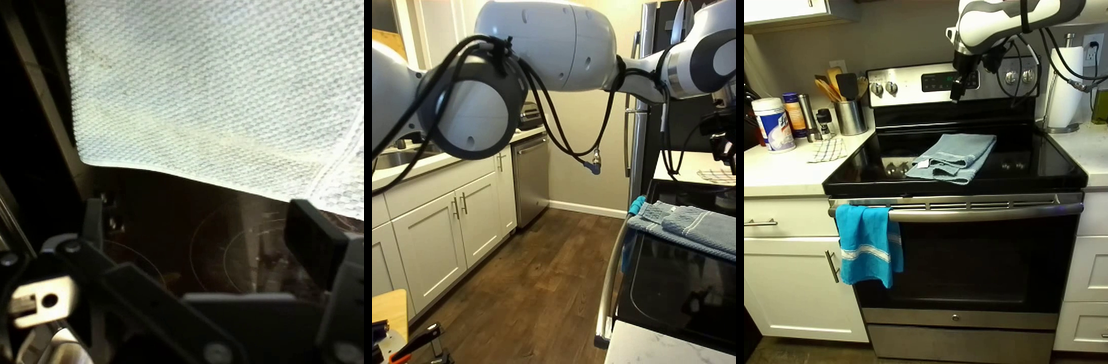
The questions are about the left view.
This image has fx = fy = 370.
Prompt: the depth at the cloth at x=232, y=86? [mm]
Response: 299 millimeters

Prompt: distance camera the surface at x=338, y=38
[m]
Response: 0.270 meters

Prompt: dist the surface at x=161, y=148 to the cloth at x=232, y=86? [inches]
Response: 3.4 inches

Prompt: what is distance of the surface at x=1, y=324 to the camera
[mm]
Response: 81 millimeters

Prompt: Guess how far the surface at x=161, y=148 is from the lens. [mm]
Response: 346 millimeters

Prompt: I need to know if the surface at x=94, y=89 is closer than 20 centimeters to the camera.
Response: No

